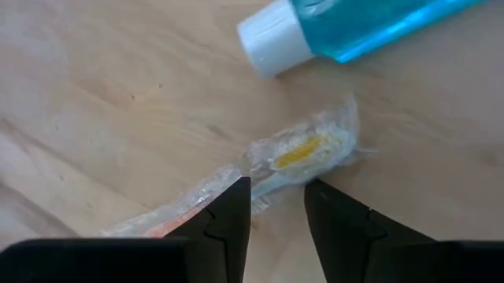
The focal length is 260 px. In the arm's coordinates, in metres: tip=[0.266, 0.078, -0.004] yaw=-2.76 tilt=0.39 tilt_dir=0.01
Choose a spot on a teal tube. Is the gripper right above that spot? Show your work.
Teal tube: at (355, 28)
Going straight down, the gripper lands at: (277, 186)
Gap right in the picture: about 0.026 m
Gap up in the picture: about 0.060 m
Picture right, in the arm's axes = (cos(yaw), sin(yaw)) = (cos(-2.76), sin(-2.76)) = (-0.928, -0.372)
Picture up, in the arm's axes = (-sin(yaw), cos(yaw)) = (0.372, -0.928)
Move = gap right * picture right + gap up * picture up = 0.026 * (-0.928, -0.372) + 0.060 * (0.372, -0.928) = (-0.002, -0.065) m
Target = tip + move = (0.266, 0.078) + (-0.002, -0.065) = (0.264, 0.013) m
Distance to move = sqrt((-0.002)^2 + (-0.065)^2) = 0.065 m
Lined up (within 0.02 m)? 0.065 >= 0.02, so no
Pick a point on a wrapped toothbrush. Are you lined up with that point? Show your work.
Wrapped toothbrush: at (303, 149)
Going straight down, the gripper lands at: (277, 186)
Gap right in the picture: about 0.010 m
Gap up in the picture: about 0.017 m
Picture right, in the arm's axes = (cos(yaw), sin(yaw)) = (cos(-2.76), sin(-2.76)) = (-0.928, -0.372)
Picture up, in the arm's axes = (-sin(yaw), cos(yaw)) = (0.372, -0.928)
Move = gap right * picture right + gap up * picture up = 0.010 * (-0.928, -0.372) + 0.017 * (0.372, -0.928) = (-0.003, -0.019) m
Target = tip + move = (0.266, 0.078) + (-0.003, -0.019) = (0.263, 0.059) m
Distance to move = sqrt((-0.003)^2 + (-0.019)^2) = 0.019 m
Lined up (within 0.02 m)? 0.019 < 0.02, so yes
